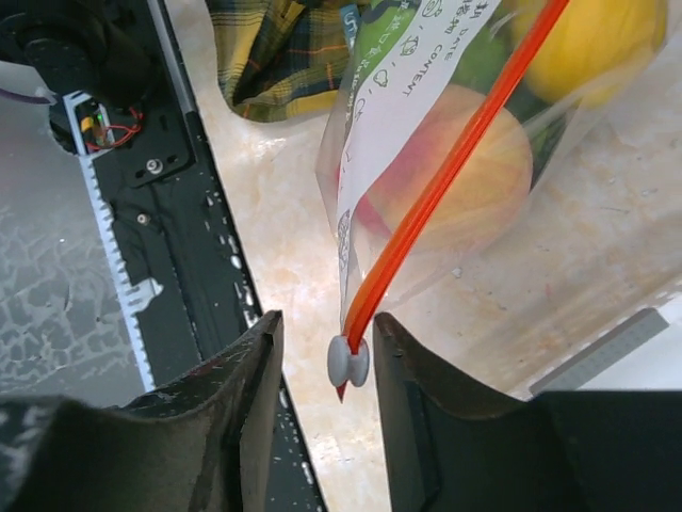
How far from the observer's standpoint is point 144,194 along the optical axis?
0.387 meters

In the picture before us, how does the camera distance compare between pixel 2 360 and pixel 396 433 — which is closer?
pixel 396 433

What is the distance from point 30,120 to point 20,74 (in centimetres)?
5.1

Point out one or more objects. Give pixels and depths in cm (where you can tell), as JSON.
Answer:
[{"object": "red-orange zipper", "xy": [448, 177]}, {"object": "peach fruit", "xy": [469, 171]}, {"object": "white slider", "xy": [350, 363], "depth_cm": 13.9}, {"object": "black base rail", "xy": [160, 214], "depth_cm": 38.4}]

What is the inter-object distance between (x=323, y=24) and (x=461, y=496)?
369mm

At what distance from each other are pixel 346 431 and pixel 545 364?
0.540ft

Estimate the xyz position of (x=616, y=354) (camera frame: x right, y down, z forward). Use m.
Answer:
(0.152, 0.052, 0.227)

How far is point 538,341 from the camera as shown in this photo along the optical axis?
0.312 metres

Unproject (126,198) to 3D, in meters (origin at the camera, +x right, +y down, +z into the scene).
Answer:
(-0.203, -0.057, 0.392)

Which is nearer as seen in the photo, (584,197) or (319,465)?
(584,197)

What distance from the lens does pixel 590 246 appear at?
306mm

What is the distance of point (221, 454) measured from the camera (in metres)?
0.063

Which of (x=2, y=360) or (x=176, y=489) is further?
(x=2, y=360)

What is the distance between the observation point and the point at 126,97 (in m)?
0.363

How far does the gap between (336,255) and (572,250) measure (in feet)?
0.595

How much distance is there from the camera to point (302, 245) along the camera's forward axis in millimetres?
357

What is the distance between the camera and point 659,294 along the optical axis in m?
0.290

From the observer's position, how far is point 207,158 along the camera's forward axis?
379 millimetres
